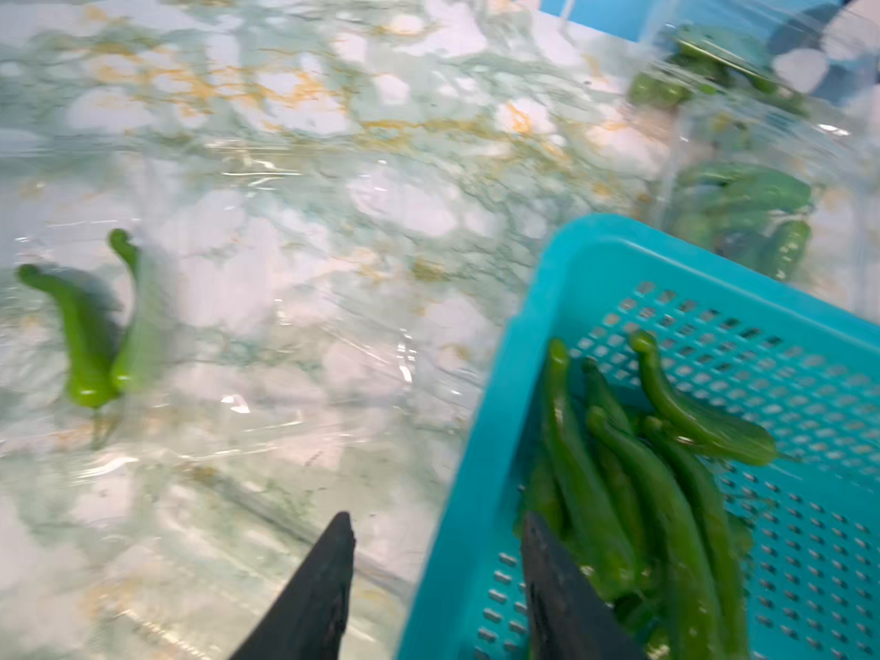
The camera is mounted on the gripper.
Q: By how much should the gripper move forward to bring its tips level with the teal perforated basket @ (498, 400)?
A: 5.0 centimeters.
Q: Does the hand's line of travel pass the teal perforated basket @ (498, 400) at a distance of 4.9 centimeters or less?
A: Yes.
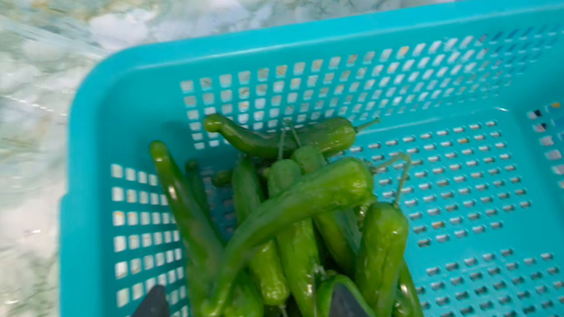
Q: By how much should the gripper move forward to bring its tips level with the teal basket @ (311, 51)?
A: 10.6 centimeters.
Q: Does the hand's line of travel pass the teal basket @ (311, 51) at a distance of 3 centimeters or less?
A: No.
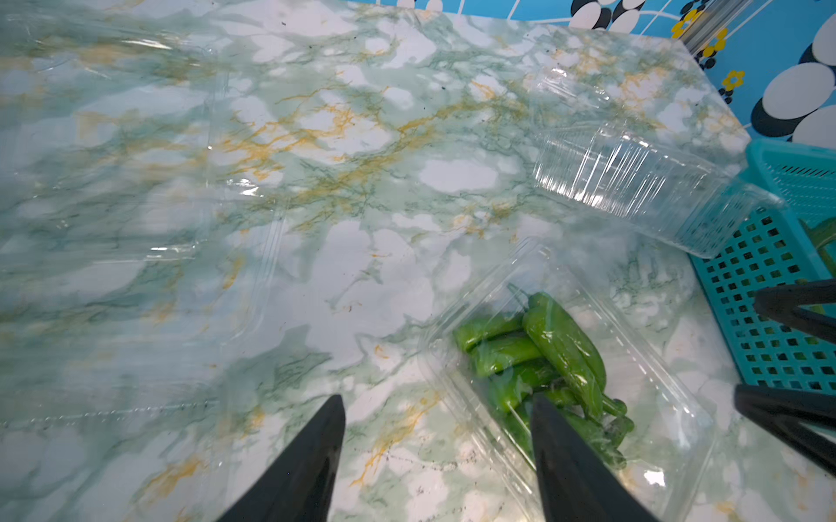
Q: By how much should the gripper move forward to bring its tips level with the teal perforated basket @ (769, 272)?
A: 16.1 centimeters.
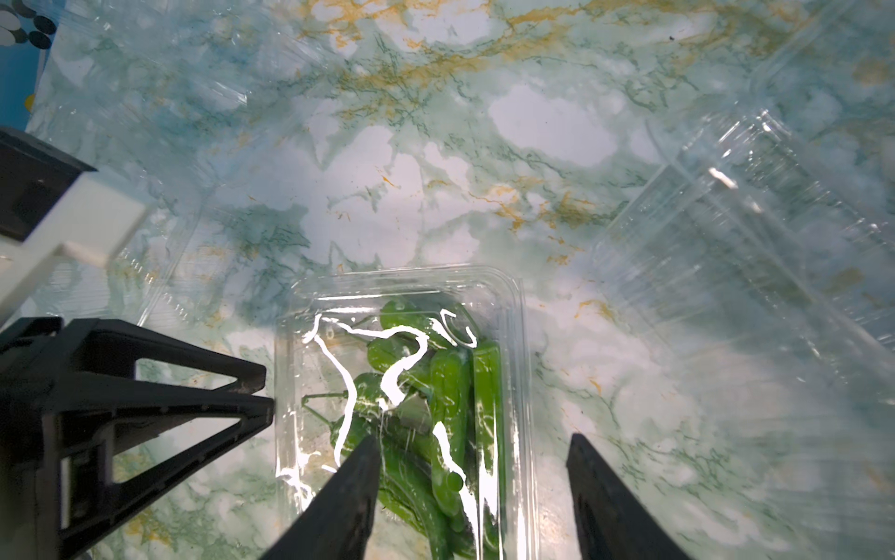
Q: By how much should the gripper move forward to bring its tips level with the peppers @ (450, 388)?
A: 6.7 centimeters.
